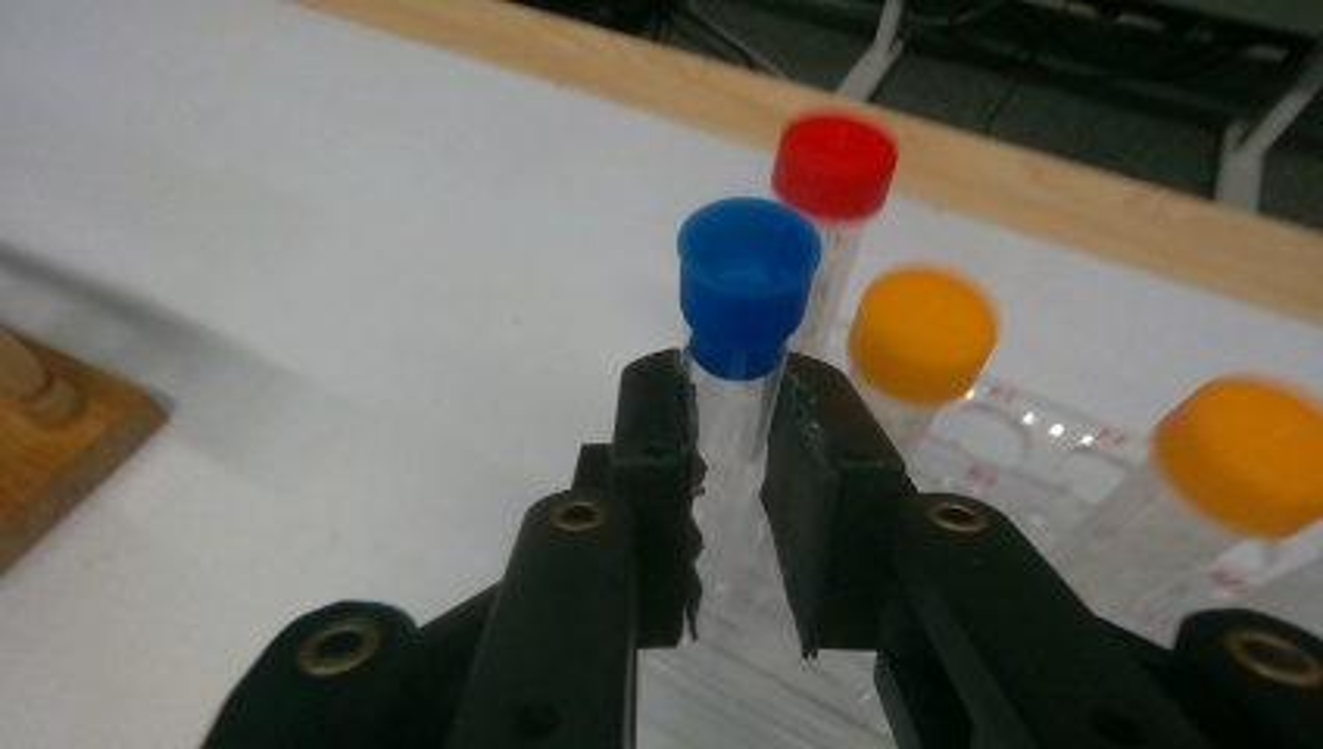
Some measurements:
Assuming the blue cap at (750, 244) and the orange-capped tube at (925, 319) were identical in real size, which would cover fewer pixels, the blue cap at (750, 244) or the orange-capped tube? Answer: The orange-capped tube
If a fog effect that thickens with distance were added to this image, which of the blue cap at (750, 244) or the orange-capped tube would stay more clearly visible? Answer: The blue cap
